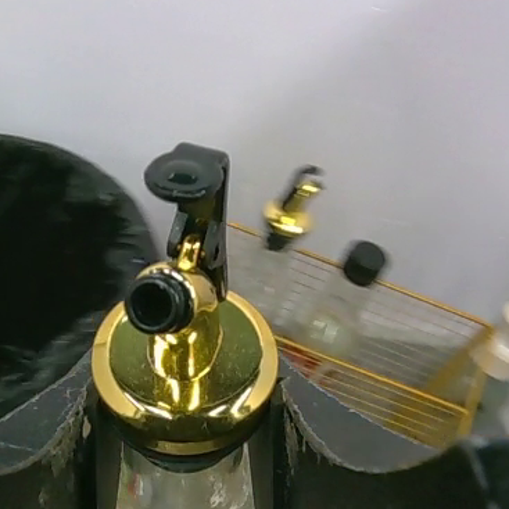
**Question:** To put the bottle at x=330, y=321 where the basket at x=418, y=328 is, should it go right or left in the photo?
**Answer:** right

**Question:** i want the black cap at x=365, y=261 where the bottle at x=330, y=321 is. how far left/right, up/down and forward/back in camera terms? In inches, please. Round it. Positive means right and down and forward.
**Answer:** (0, 2, 2)

**Question:** Is the black cap at x=365, y=261 wider than a width of 2in? (yes/no)
**Answer:** No

**Question:** To get to the bottle, which way along the depth axis does the basket at x=418, y=328 move, closer to the camera or farther from it?
**Answer:** closer

